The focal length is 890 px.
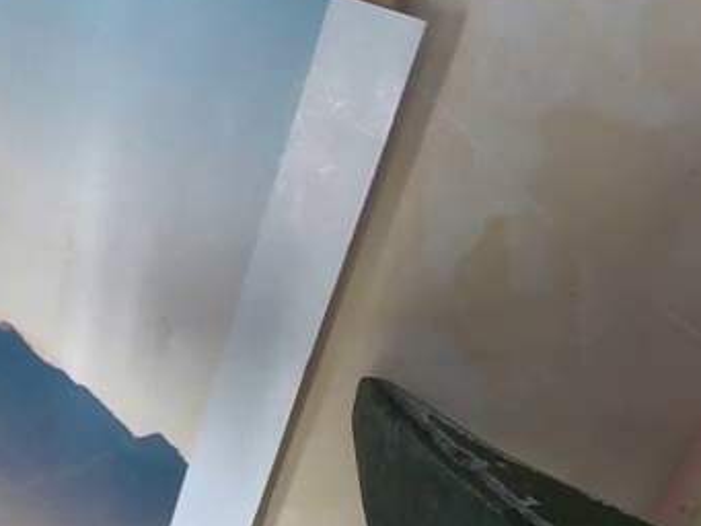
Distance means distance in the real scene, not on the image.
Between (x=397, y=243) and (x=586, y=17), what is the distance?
4.2 centimetres

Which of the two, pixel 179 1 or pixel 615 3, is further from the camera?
pixel 179 1

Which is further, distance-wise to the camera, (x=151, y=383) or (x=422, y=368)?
(x=151, y=383)

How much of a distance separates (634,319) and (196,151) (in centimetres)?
7.5

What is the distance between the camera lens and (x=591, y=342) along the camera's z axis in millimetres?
139

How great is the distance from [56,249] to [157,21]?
0.05 metres

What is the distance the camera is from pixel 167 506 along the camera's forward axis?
17.6cm

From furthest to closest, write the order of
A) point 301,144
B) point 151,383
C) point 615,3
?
point 151,383, point 301,144, point 615,3

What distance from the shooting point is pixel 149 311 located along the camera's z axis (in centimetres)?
16.8

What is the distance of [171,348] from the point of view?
0.17 meters

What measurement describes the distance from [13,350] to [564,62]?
123mm

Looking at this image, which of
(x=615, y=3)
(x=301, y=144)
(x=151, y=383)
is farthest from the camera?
(x=151, y=383)

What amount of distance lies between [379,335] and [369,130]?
0.03 metres

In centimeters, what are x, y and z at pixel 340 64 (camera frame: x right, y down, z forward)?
(-0.2, -3.1, 14.4)

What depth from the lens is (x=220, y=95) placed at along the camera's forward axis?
0.15 metres

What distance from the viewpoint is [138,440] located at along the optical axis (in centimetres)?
17.5

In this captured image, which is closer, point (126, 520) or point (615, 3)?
point (615, 3)

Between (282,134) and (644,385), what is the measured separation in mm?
66

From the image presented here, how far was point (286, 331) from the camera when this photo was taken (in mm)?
157

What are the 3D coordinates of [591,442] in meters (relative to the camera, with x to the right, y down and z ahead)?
(0.035, 0.027, 0.142)

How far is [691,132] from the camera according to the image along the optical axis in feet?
0.42

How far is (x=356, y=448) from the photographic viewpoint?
0.15 metres

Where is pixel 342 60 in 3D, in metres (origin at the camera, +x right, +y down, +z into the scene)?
(-0.002, -0.032, 0.143)
